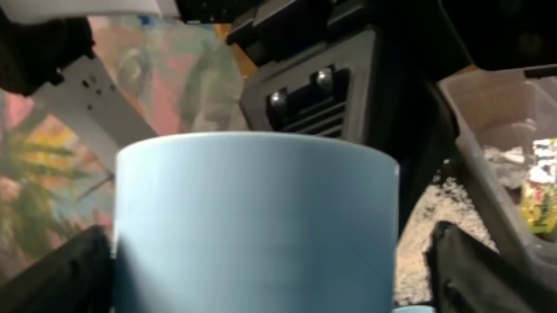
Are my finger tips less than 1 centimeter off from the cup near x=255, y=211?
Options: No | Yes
No
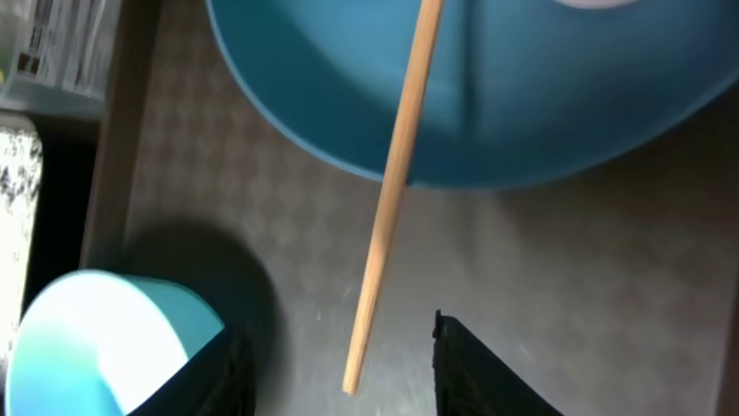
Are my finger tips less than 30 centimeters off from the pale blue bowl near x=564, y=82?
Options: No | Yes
Yes
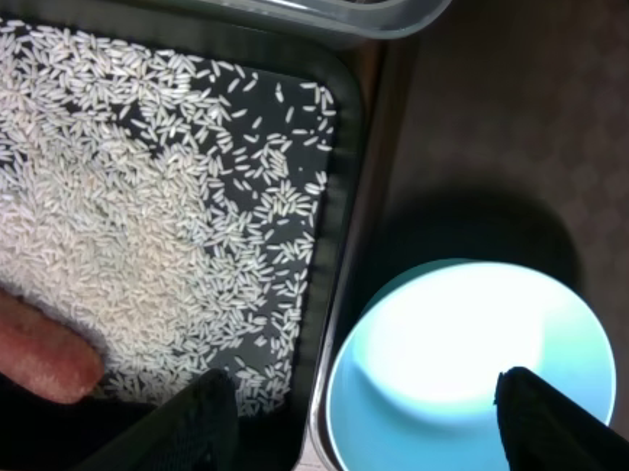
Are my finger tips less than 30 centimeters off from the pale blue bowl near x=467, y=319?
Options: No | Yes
Yes
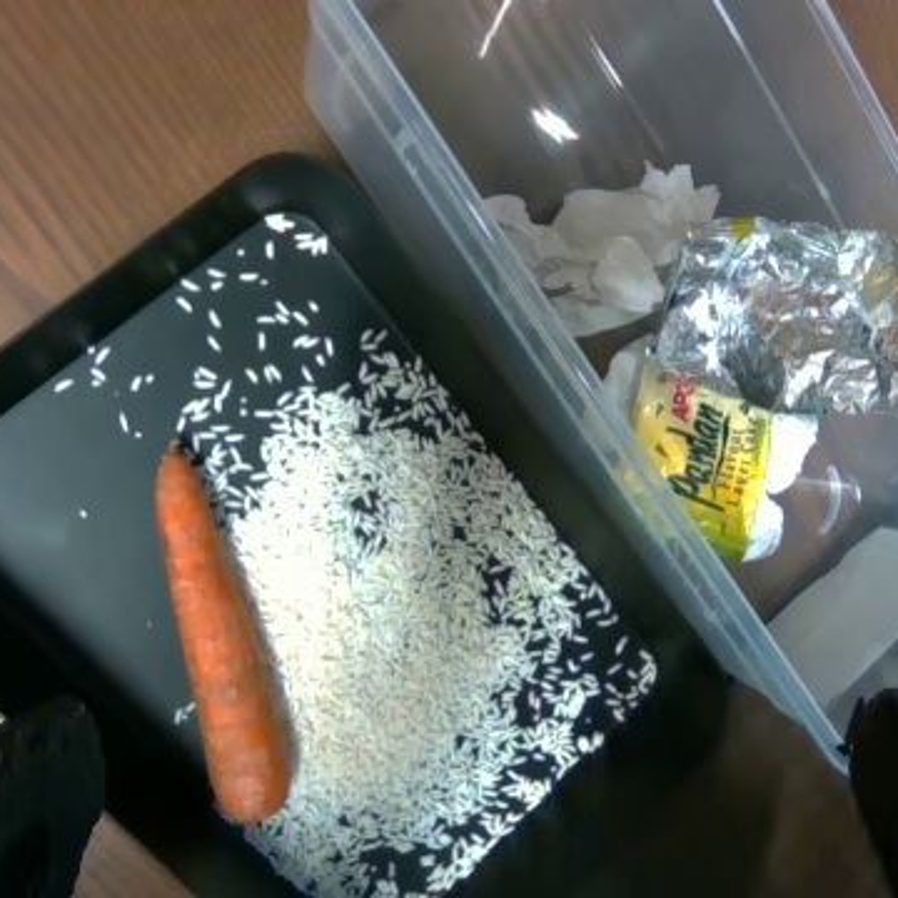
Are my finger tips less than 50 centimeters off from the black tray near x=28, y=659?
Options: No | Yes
Yes
